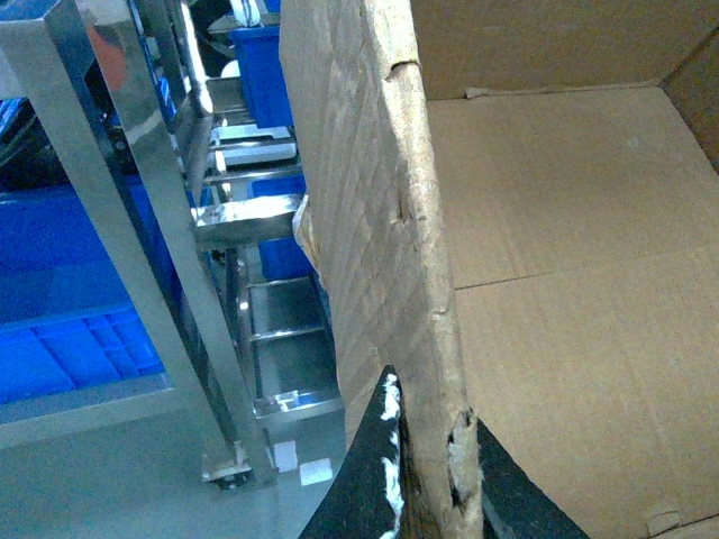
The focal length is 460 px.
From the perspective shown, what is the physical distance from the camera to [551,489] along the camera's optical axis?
0.775 ft

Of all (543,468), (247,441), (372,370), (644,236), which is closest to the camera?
(372,370)

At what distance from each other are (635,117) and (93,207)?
482 millimetres

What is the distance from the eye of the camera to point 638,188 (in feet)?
1.087

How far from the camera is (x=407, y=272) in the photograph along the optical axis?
0.080 meters

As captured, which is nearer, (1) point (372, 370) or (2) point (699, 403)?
(1) point (372, 370)

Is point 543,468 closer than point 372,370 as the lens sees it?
No

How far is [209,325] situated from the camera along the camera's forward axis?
58.8 cm

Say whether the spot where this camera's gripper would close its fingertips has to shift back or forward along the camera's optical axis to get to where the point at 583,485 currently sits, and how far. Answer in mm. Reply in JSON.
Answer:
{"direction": "forward", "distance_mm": 140}

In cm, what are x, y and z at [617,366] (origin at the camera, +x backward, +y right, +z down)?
(-26.9, 14.6, 5.1)

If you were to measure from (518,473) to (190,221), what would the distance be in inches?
19.35

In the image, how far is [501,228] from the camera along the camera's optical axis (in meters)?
0.301

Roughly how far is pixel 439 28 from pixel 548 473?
261mm

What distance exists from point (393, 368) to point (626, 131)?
1.153ft

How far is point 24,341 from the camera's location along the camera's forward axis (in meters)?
0.571

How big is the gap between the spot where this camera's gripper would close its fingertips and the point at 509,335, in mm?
183

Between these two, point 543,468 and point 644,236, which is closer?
point 543,468

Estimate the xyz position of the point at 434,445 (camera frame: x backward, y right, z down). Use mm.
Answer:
(-73, 10, 26)

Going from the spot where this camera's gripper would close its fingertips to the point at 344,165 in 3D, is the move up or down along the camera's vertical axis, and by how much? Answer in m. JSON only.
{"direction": "up", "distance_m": 0.052}

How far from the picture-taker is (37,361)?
0.608 meters

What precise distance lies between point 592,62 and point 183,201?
0.398 metres

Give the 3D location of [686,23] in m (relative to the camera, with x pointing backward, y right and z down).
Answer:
(-0.313, 0.217, -0.178)

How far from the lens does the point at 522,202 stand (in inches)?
12.27

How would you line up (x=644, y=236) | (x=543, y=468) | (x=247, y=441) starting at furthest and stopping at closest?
(x=247, y=441) → (x=644, y=236) → (x=543, y=468)

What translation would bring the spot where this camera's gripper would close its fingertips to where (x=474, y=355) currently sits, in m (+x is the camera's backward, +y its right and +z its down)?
(-0.159, 0.050, 0.020)

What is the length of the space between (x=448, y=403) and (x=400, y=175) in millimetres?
38

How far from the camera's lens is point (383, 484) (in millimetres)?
65
